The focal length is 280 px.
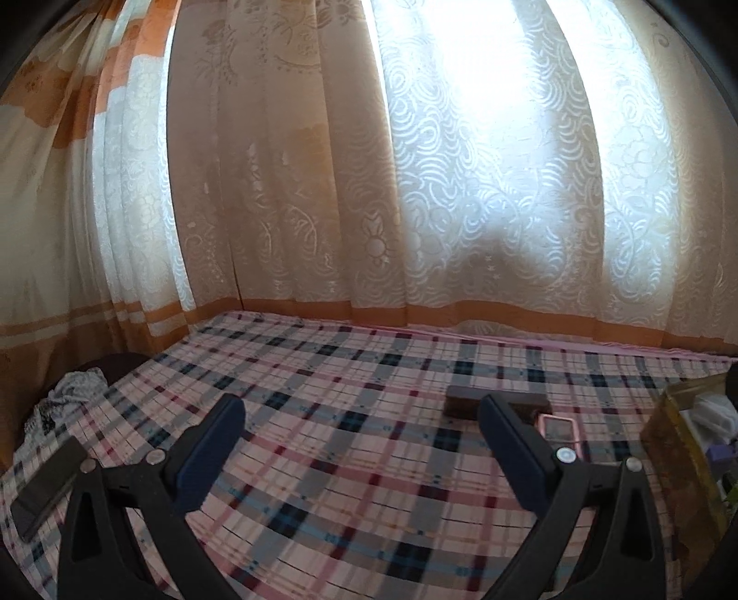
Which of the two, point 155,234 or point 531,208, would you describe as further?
point 155,234

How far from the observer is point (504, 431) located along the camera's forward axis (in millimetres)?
80

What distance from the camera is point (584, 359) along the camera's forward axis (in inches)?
10.41

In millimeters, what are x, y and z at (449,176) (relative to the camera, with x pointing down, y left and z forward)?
(-166, -106, 294)

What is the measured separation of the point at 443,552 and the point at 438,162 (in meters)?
0.36

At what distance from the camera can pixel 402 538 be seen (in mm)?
131

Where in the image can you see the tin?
(668, 443)

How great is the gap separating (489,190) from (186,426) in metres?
0.44

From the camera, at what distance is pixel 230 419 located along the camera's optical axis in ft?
0.29

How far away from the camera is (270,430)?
228 millimetres

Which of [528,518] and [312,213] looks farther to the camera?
[312,213]

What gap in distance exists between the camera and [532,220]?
0.28m

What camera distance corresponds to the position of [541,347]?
0.983 feet

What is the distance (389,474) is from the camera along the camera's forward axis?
0.18m

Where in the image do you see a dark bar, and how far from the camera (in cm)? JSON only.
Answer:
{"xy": [465, 403], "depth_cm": 21.7}

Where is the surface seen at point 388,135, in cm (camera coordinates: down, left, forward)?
(-20.7, -3.2, 27.6)

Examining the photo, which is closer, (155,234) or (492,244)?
(492,244)

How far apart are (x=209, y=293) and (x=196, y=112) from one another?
356 mm

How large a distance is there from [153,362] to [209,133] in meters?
0.39

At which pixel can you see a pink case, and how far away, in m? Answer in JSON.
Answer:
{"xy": [559, 429], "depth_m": 0.169}
